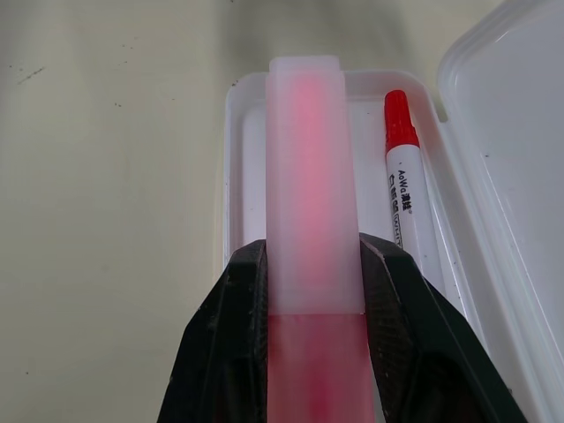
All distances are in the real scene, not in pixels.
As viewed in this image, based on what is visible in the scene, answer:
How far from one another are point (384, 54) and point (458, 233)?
0.329 ft

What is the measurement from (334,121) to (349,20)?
12.1cm

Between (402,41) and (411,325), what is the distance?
0.168 metres

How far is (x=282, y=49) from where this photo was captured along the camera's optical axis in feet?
0.599

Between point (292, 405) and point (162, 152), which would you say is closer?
point (292, 405)

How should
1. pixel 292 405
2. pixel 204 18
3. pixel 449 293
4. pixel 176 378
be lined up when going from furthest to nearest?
pixel 204 18 > pixel 449 293 > pixel 292 405 > pixel 176 378

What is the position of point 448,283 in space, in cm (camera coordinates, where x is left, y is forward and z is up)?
(-6.0, 12.6, -2.6)

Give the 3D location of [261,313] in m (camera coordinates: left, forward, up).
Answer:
(0.004, 0.071, -0.021)

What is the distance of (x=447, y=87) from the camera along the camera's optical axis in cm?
15.1

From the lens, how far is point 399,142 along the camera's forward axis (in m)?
0.146

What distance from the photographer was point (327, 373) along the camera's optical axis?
0.083 m

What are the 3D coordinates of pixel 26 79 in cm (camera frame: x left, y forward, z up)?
(13.1, 17.4, 6.8)

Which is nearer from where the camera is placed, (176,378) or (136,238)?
(176,378)

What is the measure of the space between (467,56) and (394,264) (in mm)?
117

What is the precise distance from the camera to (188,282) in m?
0.126

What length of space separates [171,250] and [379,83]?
120 millimetres

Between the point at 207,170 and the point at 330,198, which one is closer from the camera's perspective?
the point at 330,198

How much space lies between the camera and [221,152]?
150 millimetres

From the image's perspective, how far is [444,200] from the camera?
0.456 ft

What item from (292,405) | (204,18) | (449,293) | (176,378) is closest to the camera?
(176,378)

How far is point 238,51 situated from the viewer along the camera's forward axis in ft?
0.601

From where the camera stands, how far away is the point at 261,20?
19.4 centimetres

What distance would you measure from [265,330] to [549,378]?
91 mm
